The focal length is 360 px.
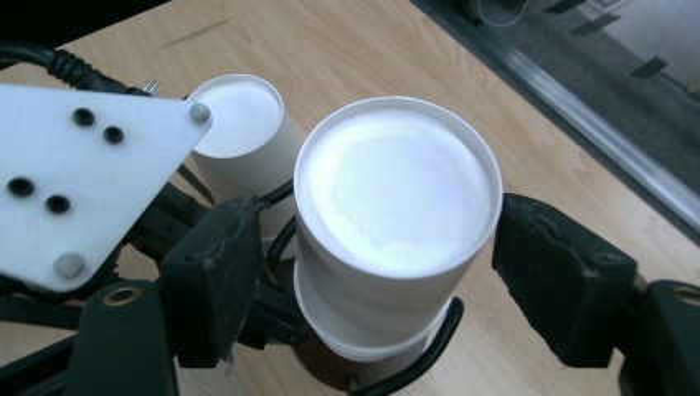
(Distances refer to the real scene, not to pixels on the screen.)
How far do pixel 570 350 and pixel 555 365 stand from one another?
243 millimetres

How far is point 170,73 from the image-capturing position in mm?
397

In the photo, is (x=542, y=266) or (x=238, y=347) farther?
(x=238, y=347)

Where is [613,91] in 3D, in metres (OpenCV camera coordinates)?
(0.876, -0.353, 1.181)

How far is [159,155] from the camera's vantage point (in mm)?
101

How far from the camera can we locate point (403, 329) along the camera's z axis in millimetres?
133

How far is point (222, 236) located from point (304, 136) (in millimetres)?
294

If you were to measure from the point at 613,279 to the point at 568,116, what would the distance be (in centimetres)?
126.4

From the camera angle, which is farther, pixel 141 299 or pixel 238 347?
pixel 238 347

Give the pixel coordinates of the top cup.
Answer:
(397, 190)

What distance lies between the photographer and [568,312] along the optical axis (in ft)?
0.233

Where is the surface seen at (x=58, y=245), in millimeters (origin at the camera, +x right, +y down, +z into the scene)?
(-69, 11, 84)

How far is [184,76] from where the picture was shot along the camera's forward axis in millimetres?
394

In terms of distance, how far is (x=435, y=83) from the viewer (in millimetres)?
387

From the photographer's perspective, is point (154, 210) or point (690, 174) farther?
point (690, 174)

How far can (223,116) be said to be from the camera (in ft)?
0.629

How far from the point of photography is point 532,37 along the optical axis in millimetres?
1287
